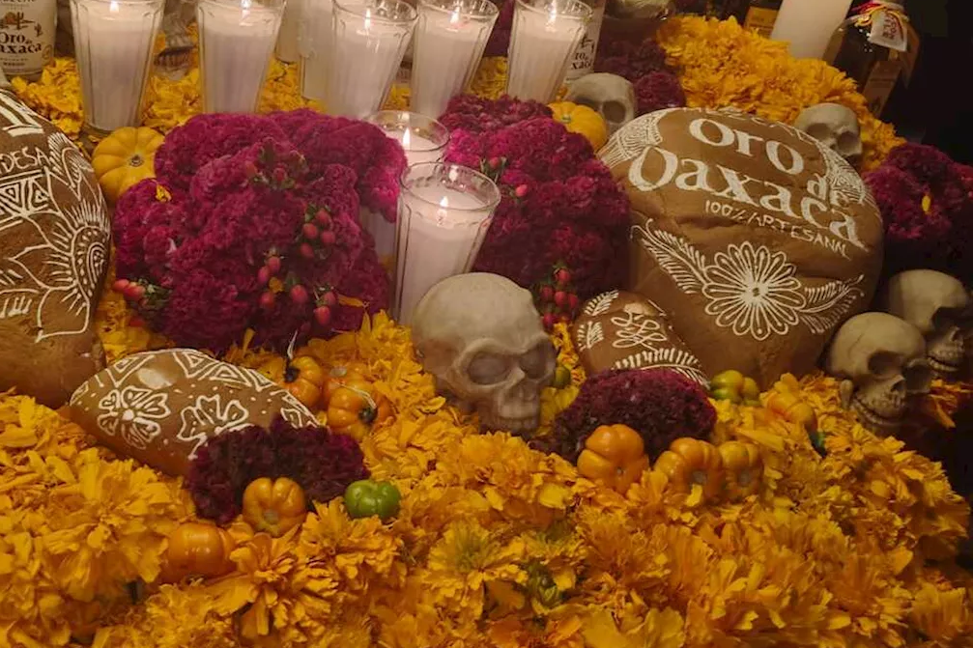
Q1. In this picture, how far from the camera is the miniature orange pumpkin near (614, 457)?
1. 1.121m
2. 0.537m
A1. 1

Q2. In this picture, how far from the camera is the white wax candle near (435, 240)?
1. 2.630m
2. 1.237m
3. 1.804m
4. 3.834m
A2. 2

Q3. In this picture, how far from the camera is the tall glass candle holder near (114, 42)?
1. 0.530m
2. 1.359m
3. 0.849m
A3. 2

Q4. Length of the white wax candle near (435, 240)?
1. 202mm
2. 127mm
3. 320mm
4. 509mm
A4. 2

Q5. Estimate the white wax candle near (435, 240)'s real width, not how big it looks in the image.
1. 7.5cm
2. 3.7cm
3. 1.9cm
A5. 1

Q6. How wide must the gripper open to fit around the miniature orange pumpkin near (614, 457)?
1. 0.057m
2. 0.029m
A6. 1

